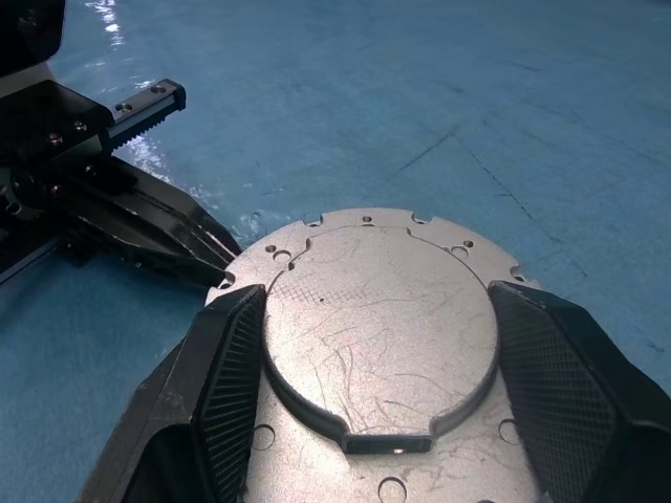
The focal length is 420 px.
(1) How much further away from here is the surface at 602,121 than the lid @ 377,326?
Solution: 13.9 cm.
(2) What's the spatial distance between the surface at 602,121 and the lid @ 377,326?
Solution: 22.0 cm.
(3) I want to know how far the surface at 626,154 is from the camera.
Solution: 21.1 cm.
(4) Camera distance of the surface at 451,67?
Solution: 28.8 cm.
(5) How far away does the surface at 329,328 sit from the point where this was shot?
Solution: 9.5 cm.
(6) In terms of distance to the camera, which is greater: the surface at 241,296 or the surface at 129,200?
Solution: The surface at 129,200.
